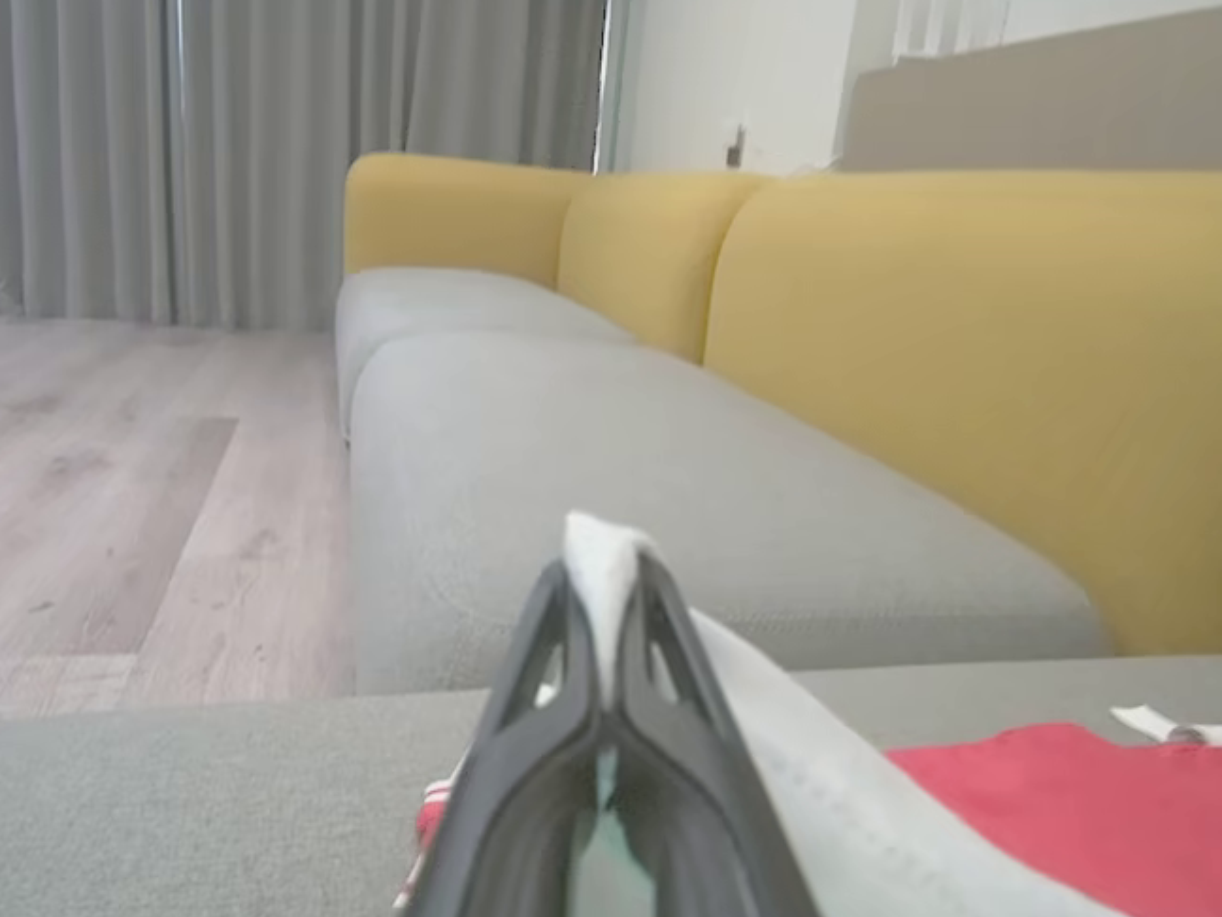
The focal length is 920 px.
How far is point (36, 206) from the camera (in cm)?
311.4
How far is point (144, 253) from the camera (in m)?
3.26
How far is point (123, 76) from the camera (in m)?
3.06
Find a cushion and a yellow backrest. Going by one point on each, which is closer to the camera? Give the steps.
Cushion: pixel (513, 429), depth ≈ 93.8 cm
Yellow backrest: pixel (1217, 372), depth ≈ 69.4 cm
Compare the depths: 69.4 < 93.8
Closer to the camera: yellow backrest
